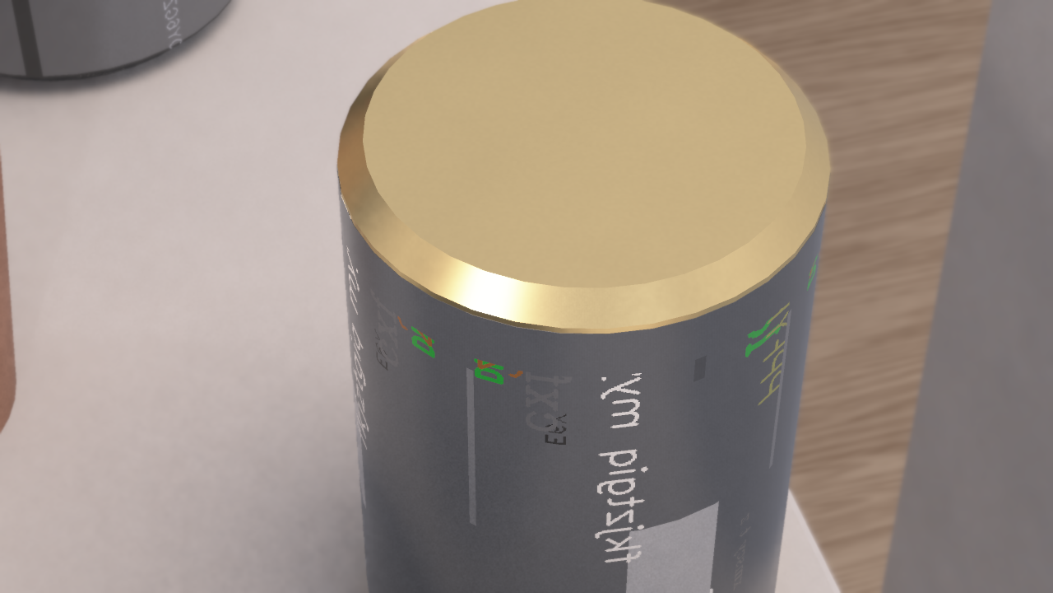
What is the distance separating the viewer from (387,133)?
0.341 metres

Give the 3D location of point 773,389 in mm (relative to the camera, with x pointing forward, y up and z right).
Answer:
(349, -14, 38)

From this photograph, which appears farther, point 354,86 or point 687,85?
point 354,86

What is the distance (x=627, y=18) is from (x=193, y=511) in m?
0.135

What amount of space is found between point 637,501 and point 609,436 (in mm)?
17

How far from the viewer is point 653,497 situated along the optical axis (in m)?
0.347

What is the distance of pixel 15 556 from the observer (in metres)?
0.424

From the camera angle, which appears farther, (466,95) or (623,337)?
(466,95)

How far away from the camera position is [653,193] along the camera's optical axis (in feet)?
1.090

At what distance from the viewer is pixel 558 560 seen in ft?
1.167

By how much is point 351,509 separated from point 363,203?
0.113 meters

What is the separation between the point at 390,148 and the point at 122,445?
0.130 metres

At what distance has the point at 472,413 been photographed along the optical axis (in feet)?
1.105

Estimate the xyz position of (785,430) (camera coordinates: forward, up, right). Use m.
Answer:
(0.363, -0.021, 0.041)

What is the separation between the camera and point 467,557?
1.189 feet

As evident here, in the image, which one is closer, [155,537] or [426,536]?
[426,536]

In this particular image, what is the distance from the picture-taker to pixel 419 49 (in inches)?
13.98
